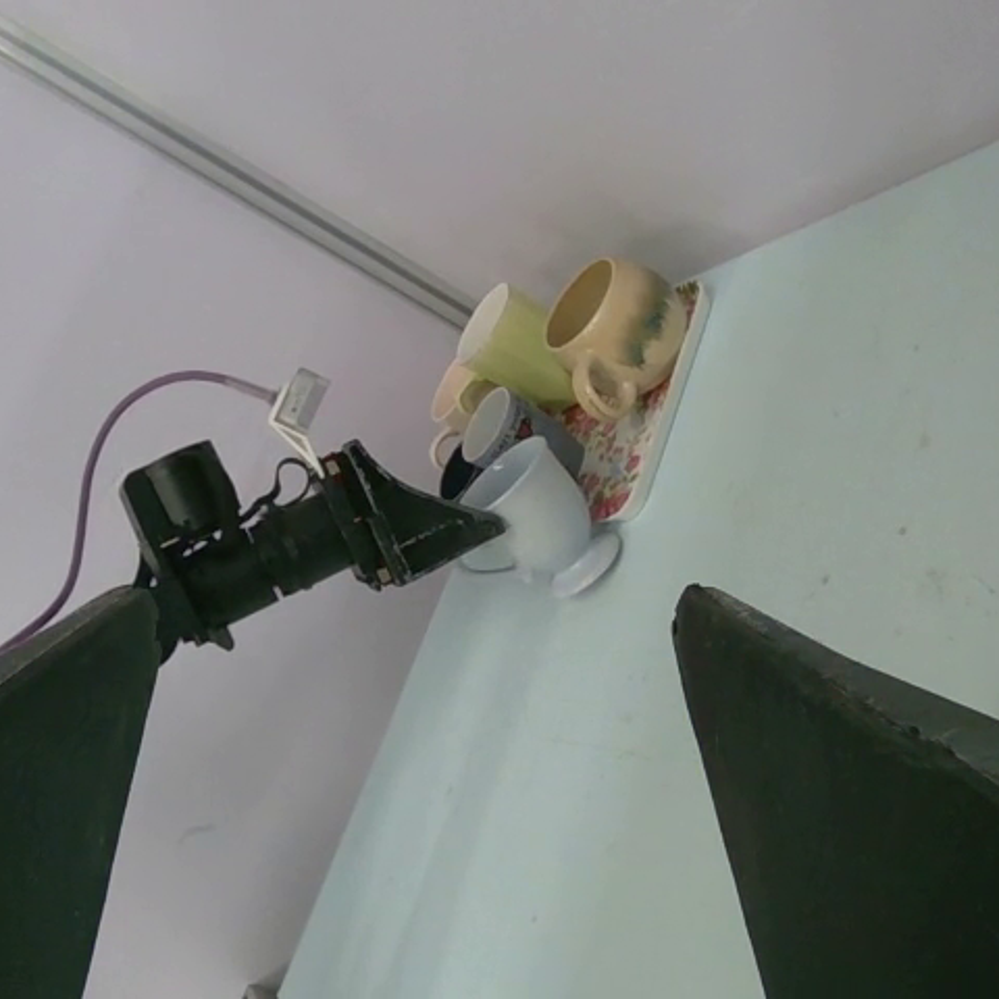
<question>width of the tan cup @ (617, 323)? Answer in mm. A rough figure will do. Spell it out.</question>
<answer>One hundred two millimetres</answer>
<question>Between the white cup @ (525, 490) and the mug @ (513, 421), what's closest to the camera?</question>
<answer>The white cup</answer>
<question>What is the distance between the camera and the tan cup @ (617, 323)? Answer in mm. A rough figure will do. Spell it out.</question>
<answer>Six hundred sixty-five millimetres</answer>
